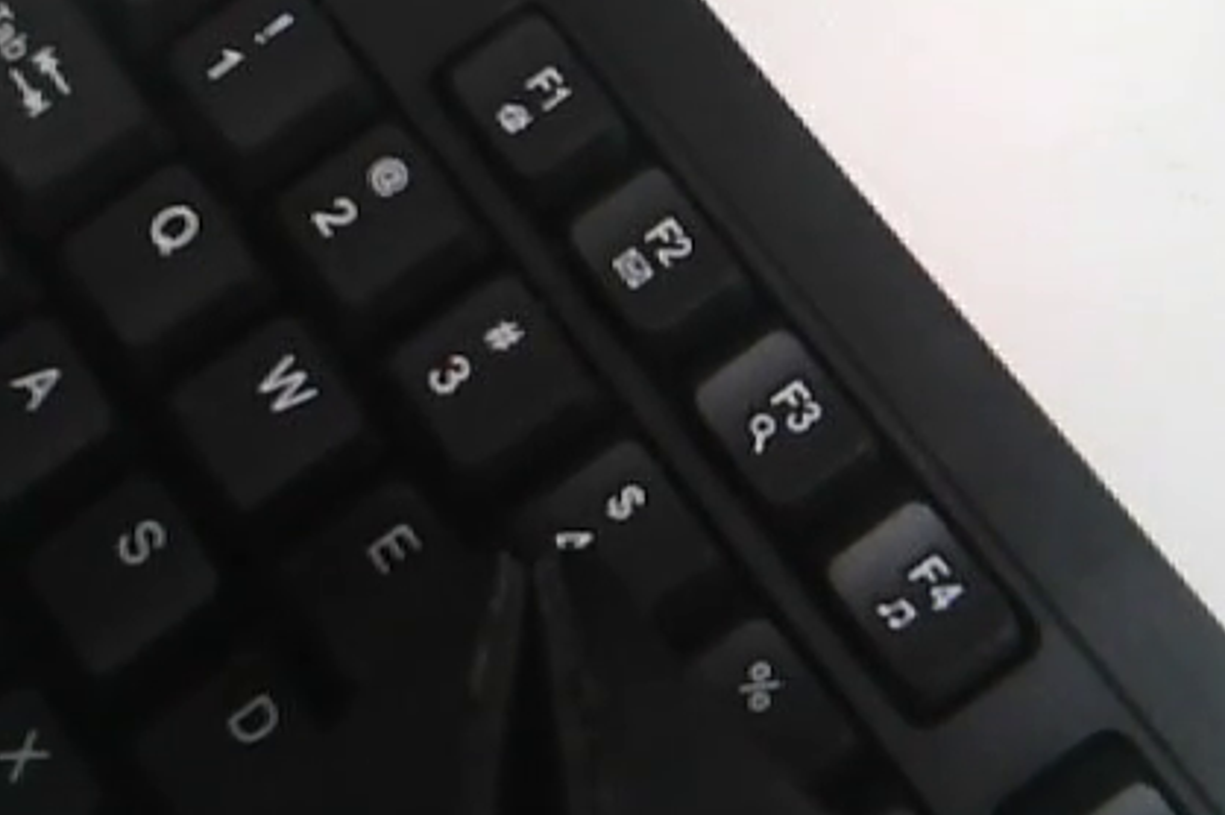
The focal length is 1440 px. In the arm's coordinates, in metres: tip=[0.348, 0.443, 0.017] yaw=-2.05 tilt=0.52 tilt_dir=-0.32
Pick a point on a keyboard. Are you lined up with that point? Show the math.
Keyboard: at (297, 221)
Where the gripper would land: (531, 719)
Error right in the picture ≈ -0.024 m
Error up in the picture ≈ 0.045 m
Picture right, in the arm's axes = (cos(yaw), sin(yaw)) = (cos(-2.05), sin(-2.05)) = (-0.461, -0.887)
Picture up, in the arm's axes = (-sin(yaw), cos(yaw)) = (0.887, -0.461)
Move = error right × picture right + error up × picture up = -0.024 × (-0.461, -0.887) + 0.045 × (0.887, -0.461) = (0.051, 0.001) m
Goal = tip + move = (0.348, 0.443) + (0.051, 0.001) = (0.399, 0.444) m
Length of the move = √(0.051² + 0.001²) = 0.051 m
Lined up (within 0.02 m)? 0.051 ≥ 0.02, so no
